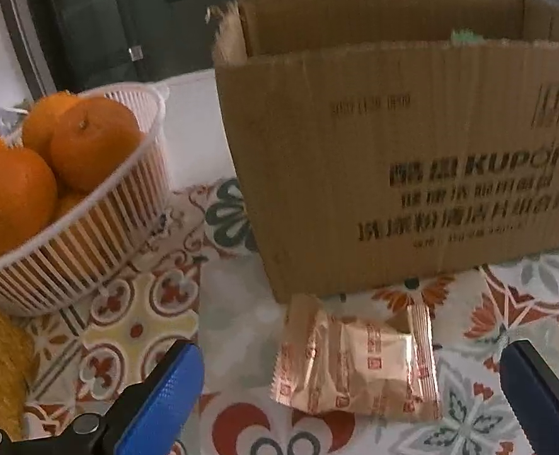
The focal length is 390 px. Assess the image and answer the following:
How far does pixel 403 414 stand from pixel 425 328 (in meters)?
0.05

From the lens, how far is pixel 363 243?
199 millimetres

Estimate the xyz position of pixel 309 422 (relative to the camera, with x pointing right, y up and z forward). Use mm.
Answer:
(12, -101, 183)

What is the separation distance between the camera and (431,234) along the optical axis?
0.20 m

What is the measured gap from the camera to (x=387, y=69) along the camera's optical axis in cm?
13.2

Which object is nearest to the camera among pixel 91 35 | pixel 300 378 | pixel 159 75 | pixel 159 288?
pixel 300 378

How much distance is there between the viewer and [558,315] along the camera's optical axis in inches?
7.49

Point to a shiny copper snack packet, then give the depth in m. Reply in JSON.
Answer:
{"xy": [359, 360], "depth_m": 0.173}

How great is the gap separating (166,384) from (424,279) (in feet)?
0.61

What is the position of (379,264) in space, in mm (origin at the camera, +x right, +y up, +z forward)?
(56, -21, 213)

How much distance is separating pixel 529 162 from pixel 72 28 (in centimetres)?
165.5

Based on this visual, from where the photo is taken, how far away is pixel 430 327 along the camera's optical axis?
7.75 inches

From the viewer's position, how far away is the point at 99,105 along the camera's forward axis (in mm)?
242

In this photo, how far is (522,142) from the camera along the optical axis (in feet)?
0.51

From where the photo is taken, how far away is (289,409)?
0.625ft

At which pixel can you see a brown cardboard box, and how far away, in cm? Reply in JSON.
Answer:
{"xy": [419, 142], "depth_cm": 15.6}

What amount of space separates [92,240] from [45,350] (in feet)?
0.31

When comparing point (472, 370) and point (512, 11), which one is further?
point (512, 11)

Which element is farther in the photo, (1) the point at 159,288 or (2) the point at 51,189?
(1) the point at 159,288
